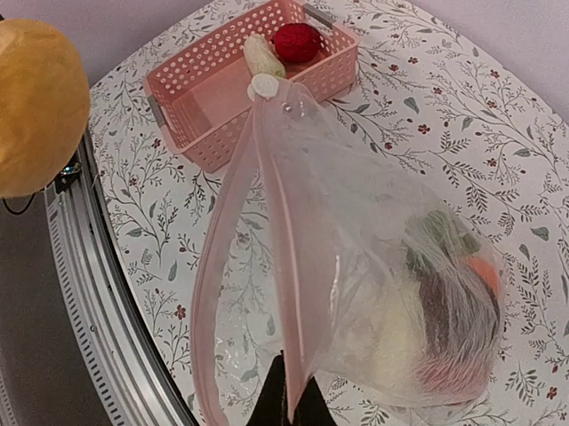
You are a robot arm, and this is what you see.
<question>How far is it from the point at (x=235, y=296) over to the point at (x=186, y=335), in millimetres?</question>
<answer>85 millimetres</answer>
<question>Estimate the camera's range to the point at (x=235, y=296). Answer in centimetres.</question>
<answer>36.0 centimetres</answer>
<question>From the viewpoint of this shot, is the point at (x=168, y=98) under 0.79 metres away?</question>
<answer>yes</answer>
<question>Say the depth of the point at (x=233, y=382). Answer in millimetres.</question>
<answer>321 millimetres</answer>
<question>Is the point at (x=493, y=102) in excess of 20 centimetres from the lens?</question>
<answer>yes</answer>
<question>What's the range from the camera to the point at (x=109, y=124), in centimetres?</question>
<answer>53.8 centimetres</answer>
